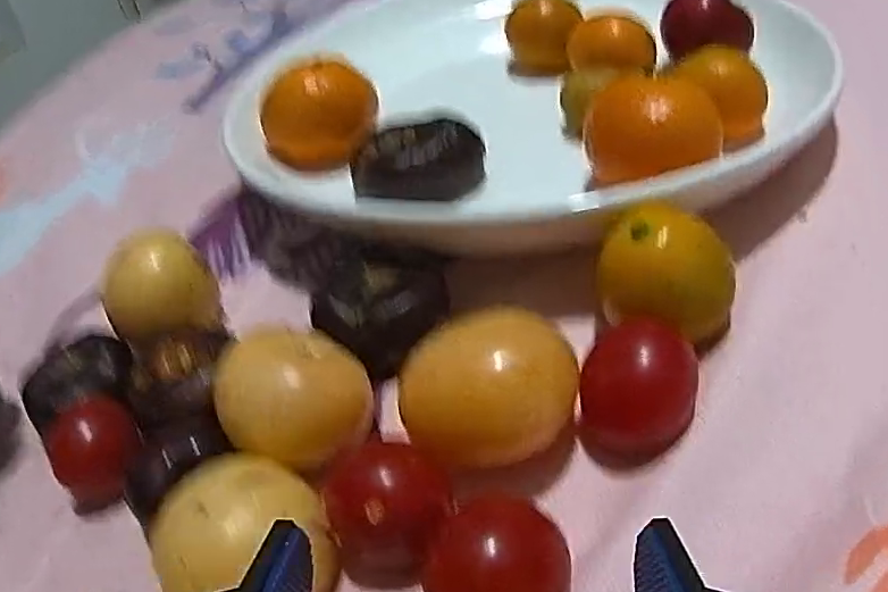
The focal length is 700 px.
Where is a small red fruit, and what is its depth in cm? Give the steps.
Location: (497, 569)
Endpoints: (420, 574), (571, 574)
Size in the image = 571 − 420 = 151 px
Actual size ≈ 2.9 cm
Depth = focal length × actual size / size in the image = 700 × 2.9 / 151 = 13.4 cm
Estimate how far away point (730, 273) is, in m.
0.174
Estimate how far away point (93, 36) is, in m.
1.296
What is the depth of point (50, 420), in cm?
19.0
